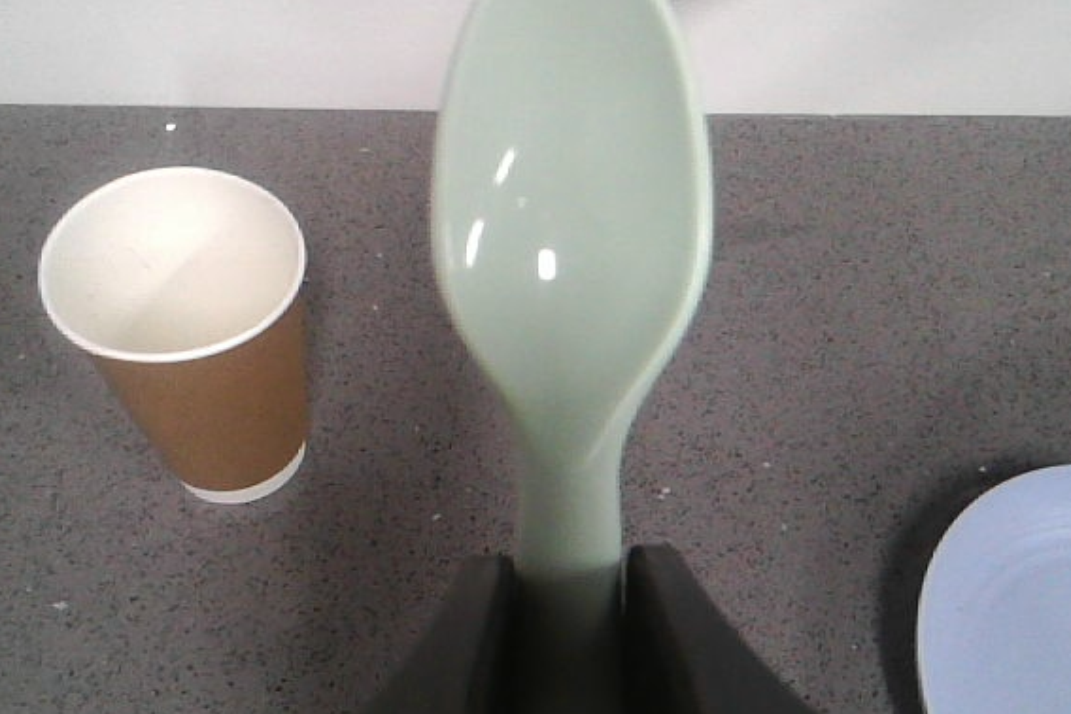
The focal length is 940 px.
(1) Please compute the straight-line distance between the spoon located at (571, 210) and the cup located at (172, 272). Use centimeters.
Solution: 29.9 cm
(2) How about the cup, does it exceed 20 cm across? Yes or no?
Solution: no
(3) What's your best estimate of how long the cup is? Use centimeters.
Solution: 12.8 cm
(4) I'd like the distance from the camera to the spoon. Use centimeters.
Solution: 12.9 cm
